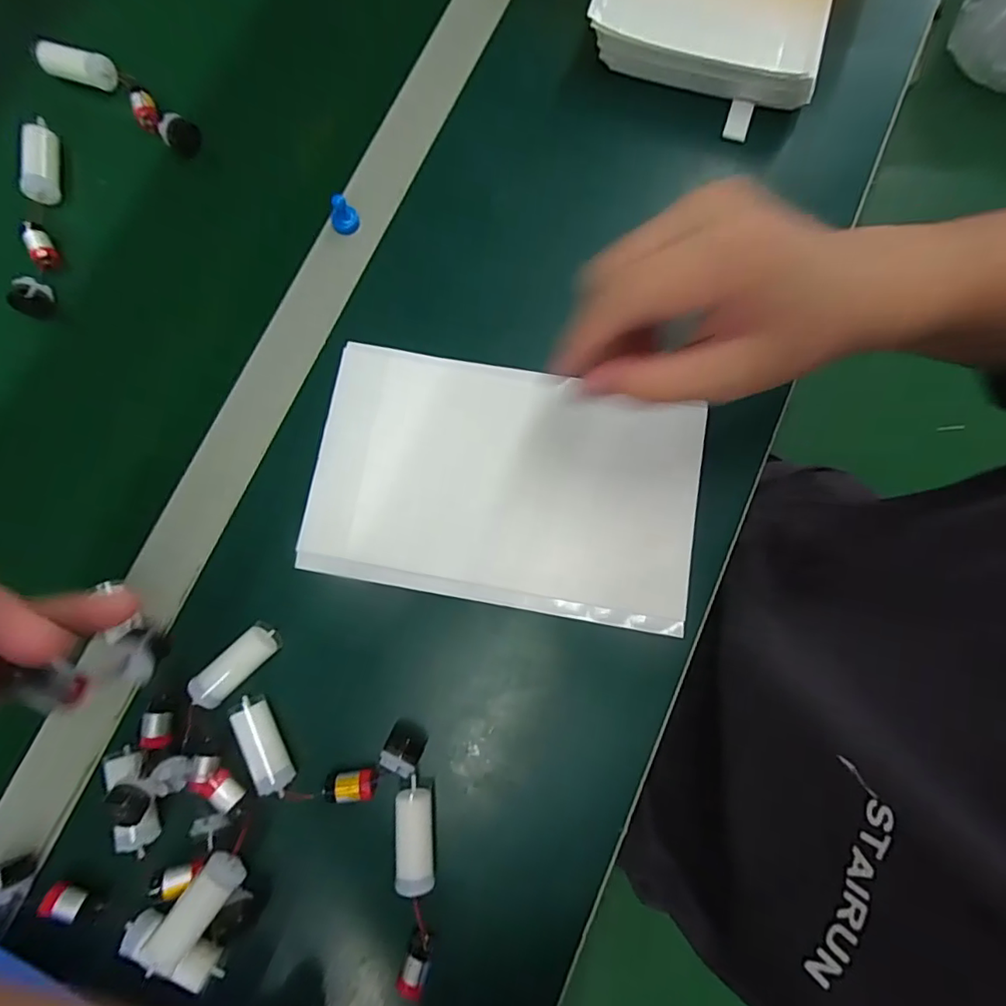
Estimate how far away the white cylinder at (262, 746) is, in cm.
30.8
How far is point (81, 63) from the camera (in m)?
0.389
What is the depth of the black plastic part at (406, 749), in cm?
30.8
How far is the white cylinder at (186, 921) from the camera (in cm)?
28.7
